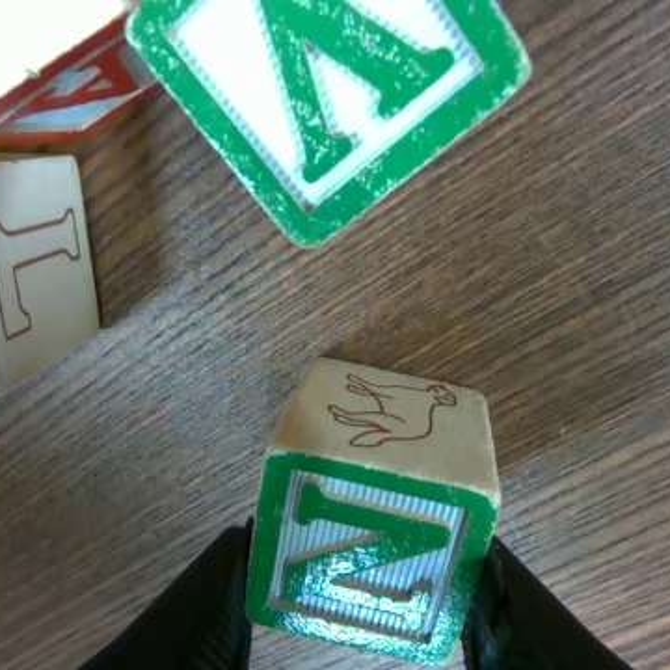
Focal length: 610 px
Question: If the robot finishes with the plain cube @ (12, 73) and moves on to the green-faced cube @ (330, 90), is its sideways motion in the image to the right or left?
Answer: right

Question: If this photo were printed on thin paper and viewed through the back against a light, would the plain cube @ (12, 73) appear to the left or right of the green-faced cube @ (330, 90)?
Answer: right

